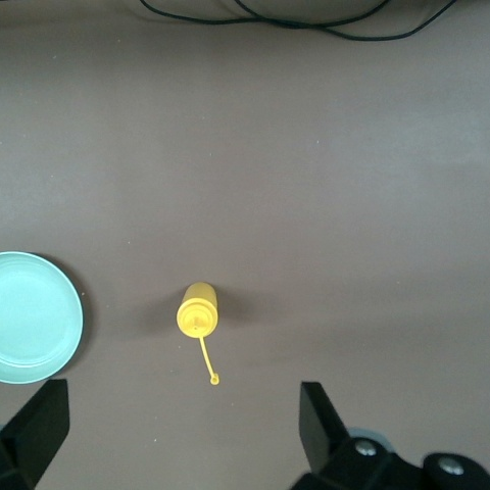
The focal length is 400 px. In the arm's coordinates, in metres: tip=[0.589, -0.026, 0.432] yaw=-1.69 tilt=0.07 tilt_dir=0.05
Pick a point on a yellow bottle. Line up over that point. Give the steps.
Yellow bottle: at (198, 308)
Where the gripper would land: (207, 273)
Offset right in the image: about -0.008 m
Offset up in the image: about -0.023 m
Image right, in the arm's axes = (cos(yaw), sin(yaw)) = (cos(-1.69), sin(-1.69)) = (-0.119, -0.993)
Image up, in the arm's axes = (-sin(yaw), cos(yaw)) = (0.993, -0.119)
Move = offset right * image right + offset up * image up = -0.008 * (-0.119, -0.993) + (-0.023) * (0.993, -0.119) = (-0.022, 0.011) m
Goal = tip + move = (0.589, -0.026) + (-0.022, 0.011) = (0.567, -0.015) m
Distance to move = sqrt((-0.022)^2 + 0.011^2) = 0.025 m
Lined up before moving (within 0.02 m)? 0.025 >= 0.02, so no
